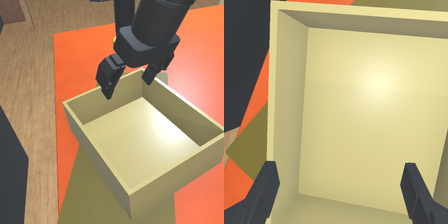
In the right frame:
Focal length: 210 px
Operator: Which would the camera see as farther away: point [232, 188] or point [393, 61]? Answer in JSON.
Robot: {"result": "point [232, 188]"}
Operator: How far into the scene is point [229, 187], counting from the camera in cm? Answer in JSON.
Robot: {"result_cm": 36.2}
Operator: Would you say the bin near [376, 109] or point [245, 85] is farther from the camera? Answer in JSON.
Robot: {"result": "point [245, 85]"}
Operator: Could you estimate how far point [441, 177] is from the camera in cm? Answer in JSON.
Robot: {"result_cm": 26.3}
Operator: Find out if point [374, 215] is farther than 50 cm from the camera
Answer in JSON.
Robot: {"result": false}
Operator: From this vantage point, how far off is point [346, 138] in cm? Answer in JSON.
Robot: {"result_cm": 29.5}
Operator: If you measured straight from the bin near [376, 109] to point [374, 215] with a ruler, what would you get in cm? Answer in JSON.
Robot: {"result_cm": 15.1}
